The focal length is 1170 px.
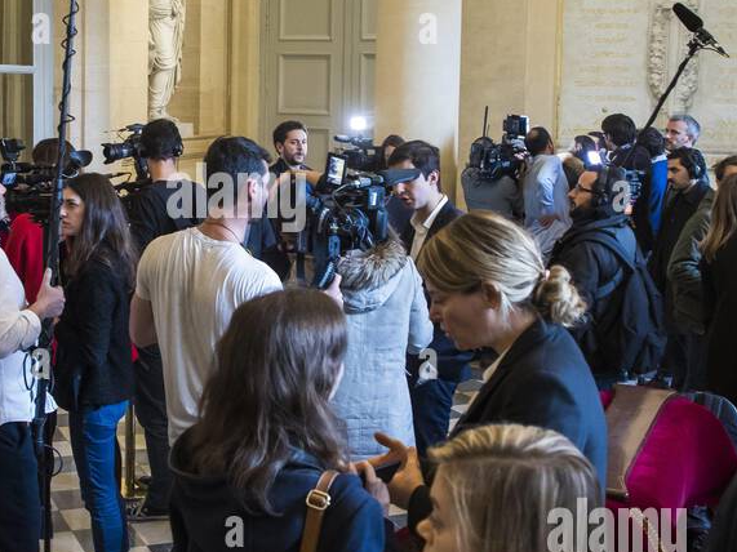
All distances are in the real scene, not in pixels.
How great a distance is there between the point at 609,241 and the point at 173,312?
1854mm

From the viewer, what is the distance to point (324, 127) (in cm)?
1395

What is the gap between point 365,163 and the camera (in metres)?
6.68

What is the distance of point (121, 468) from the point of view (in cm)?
609

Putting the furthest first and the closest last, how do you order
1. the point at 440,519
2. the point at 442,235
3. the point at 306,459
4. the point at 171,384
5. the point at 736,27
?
the point at 736,27
the point at 171,384
the point at 442,235
the point at 306,459
the point at 440,519

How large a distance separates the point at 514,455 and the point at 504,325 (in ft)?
2.92

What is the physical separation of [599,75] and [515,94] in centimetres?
90

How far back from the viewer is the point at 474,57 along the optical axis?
13.0 meters

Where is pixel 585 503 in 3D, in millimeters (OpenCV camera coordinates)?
(304, 324, 1711)

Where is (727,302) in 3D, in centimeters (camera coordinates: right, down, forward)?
(146, 11, 499)

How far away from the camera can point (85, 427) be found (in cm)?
431

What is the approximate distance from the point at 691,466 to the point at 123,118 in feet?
32.2

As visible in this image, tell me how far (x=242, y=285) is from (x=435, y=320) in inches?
39.8

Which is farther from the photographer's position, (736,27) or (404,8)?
(736,27)

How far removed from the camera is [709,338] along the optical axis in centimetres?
509

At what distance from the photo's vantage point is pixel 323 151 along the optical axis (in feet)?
45.4

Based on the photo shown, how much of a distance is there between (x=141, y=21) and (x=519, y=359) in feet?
33.1

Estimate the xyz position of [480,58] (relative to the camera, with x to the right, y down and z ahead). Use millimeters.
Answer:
(1212, -2393, 13009)

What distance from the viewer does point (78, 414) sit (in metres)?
4.32

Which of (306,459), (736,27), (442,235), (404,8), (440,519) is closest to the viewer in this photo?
(440,519)

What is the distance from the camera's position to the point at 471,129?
13.3m

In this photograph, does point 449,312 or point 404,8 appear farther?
point 404,8

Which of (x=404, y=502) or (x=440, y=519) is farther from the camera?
(x=404, y=502)
